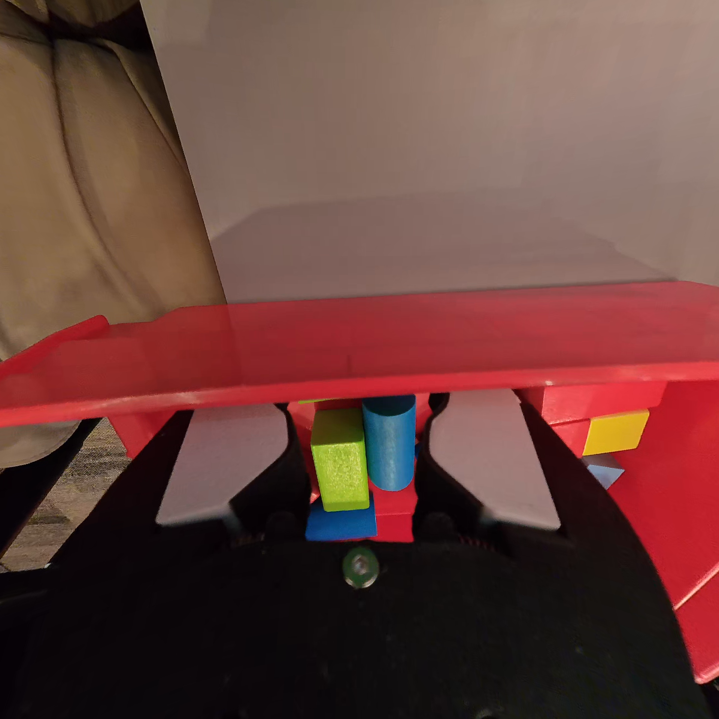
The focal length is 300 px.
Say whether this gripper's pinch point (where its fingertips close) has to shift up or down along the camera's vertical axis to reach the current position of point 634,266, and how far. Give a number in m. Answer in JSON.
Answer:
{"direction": "up", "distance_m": 0.038}

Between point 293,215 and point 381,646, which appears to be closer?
point 381,646

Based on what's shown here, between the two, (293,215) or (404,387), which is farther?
(293,215)

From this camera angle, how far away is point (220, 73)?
11.3cm

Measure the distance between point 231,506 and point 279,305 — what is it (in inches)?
4.03

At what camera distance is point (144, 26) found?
0.585 feet

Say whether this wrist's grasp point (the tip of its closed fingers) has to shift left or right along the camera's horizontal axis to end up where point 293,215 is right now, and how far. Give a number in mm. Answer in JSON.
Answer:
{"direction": "left", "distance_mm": 30}

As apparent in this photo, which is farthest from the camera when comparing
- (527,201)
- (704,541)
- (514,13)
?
(704,541)

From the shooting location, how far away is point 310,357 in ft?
0.259

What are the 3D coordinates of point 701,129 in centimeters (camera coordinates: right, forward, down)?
(14.4, 12.7, -9.7)

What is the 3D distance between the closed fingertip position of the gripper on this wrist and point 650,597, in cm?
11.6

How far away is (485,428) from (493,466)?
12 mm

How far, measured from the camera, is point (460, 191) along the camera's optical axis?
0.135m

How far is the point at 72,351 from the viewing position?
0.097 m

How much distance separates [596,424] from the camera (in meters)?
0.164

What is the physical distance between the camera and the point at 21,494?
0.274 metres

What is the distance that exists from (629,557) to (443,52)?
6.38 inches

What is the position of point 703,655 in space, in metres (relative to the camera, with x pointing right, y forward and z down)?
(0.188, 0.165, 0.163)

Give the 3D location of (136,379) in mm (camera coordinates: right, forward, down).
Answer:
(-54, 73, 5)

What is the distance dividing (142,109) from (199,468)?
0.191 metres

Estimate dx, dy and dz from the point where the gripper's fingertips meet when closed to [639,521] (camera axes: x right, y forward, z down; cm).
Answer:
(18.1, 5.2, 11.5)

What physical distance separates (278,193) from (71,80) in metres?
0.122

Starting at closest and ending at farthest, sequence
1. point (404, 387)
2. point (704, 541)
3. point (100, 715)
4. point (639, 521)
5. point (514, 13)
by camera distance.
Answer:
point (100, 715)
point (404, 387)
point (514, 13)
point (704, 541)
point (639, 521)

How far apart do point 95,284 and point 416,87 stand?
184mm

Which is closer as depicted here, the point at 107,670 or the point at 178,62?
the point at 107,670

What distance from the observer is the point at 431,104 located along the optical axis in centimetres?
12.0

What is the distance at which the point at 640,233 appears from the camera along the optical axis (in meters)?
0.147
